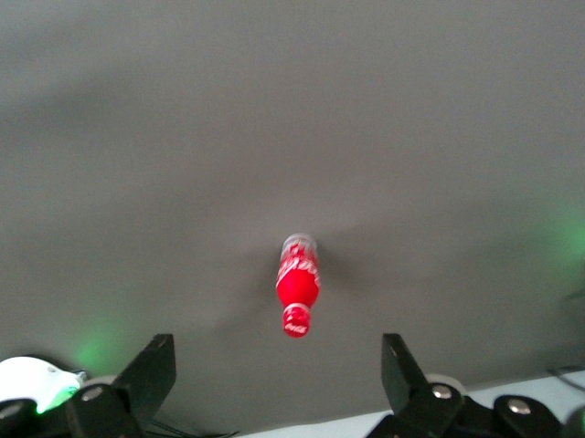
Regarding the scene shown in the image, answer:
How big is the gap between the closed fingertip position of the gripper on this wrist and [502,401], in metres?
0.09

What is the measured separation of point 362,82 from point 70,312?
1.838ft

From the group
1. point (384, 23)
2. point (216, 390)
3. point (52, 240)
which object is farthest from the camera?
point (216, 390)

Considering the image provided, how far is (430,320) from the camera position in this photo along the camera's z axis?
0.57m

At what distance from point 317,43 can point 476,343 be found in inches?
20.74

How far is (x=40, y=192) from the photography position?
0.49 meters

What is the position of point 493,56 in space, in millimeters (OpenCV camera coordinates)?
(247, -206, 438)

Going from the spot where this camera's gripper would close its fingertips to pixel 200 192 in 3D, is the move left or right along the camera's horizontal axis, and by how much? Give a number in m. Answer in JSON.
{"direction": "left", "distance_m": 0.125}

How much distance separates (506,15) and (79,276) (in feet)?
2.26

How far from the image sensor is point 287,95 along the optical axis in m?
0.45

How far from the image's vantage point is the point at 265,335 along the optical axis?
0.57 m

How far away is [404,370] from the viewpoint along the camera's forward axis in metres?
0.11

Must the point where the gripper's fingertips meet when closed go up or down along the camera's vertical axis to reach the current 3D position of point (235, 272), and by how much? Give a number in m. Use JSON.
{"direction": "down", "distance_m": 0.027}

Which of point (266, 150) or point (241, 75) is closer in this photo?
point (241, 75)

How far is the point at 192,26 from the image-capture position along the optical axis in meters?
0.43

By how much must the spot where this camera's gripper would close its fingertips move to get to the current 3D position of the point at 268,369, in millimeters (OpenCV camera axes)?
(-38, 201, 440)

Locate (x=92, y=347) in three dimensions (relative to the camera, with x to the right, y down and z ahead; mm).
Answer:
(-337, 212, 577)

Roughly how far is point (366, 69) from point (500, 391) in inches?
22.87

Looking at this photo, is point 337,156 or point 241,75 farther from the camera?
point 337,156

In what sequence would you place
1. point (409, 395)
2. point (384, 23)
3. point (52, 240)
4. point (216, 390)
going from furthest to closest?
point (216, 390) > point (52, 240) > point (384, 23) > point (409, 395)

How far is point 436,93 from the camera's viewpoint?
45.3 cm

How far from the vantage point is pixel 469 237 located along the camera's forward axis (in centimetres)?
51.9

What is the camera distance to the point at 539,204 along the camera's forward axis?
502 millimetres

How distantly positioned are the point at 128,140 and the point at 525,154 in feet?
1.77

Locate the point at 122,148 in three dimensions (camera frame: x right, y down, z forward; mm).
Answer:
(-235, -97, 473)

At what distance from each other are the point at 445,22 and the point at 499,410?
463 mm

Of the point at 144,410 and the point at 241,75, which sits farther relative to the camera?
the point at 241,75
